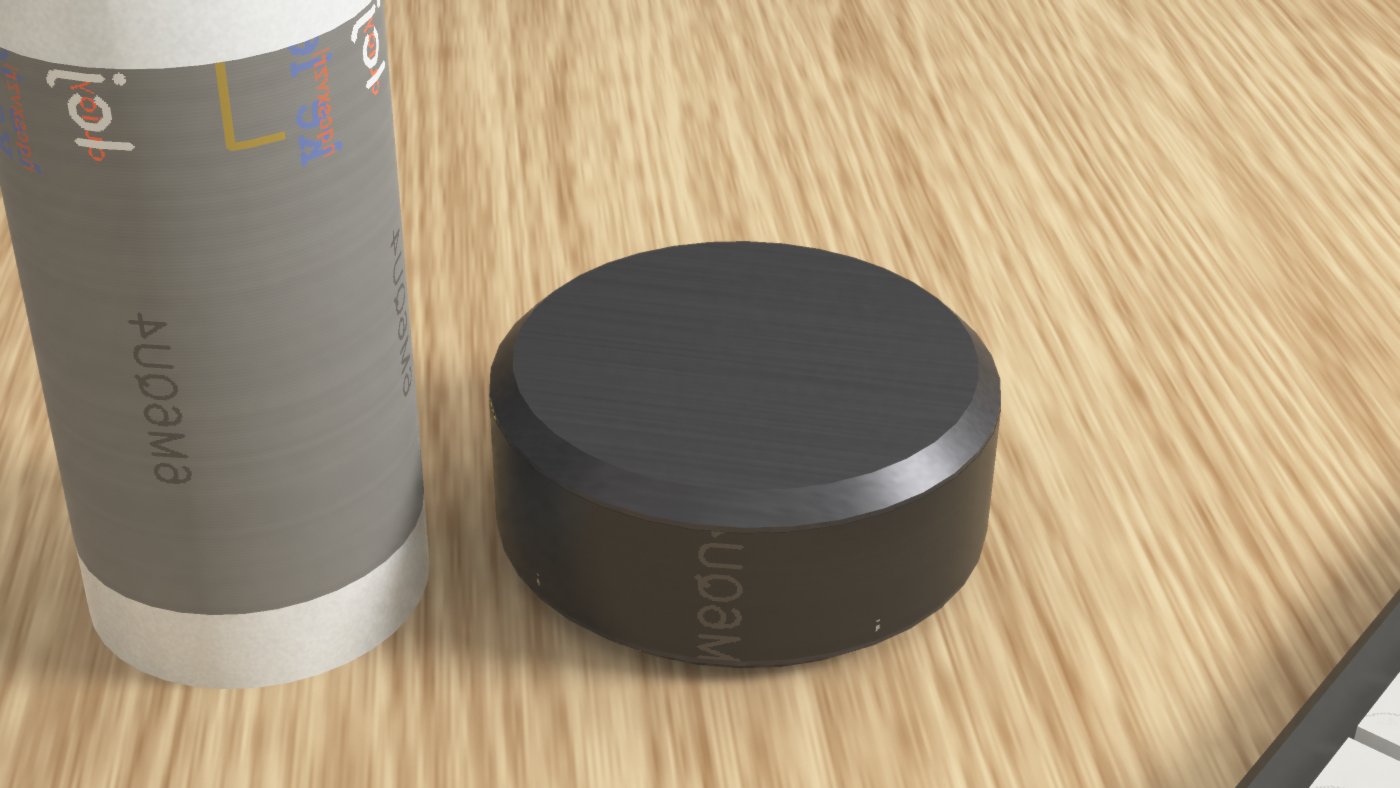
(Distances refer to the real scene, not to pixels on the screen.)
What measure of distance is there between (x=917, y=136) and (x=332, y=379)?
22.5 centimetres

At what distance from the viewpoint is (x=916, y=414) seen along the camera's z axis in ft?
1.013

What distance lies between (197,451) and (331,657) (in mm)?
46

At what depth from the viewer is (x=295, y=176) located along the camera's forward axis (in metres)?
0.264

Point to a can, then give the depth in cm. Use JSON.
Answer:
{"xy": [743, 452], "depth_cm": 30.0}

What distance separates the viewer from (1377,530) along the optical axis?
1.124 feet

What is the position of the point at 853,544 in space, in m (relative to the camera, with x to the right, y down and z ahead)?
(0.023, 0.023, 0.296)

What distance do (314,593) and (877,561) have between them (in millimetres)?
87

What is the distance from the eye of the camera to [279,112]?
0.846ft

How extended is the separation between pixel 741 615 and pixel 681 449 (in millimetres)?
27

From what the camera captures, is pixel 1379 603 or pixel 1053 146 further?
pixel 1053 146

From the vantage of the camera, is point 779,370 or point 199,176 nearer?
point 199,176

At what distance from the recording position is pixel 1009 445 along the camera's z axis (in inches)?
14.31

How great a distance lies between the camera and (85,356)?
27.6 cm

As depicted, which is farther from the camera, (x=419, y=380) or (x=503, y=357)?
(x=419, y=380)

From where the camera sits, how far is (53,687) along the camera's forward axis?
30.5cm

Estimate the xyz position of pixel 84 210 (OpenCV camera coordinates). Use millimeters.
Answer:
(-82, -24, 261)

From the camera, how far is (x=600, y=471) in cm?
29.7
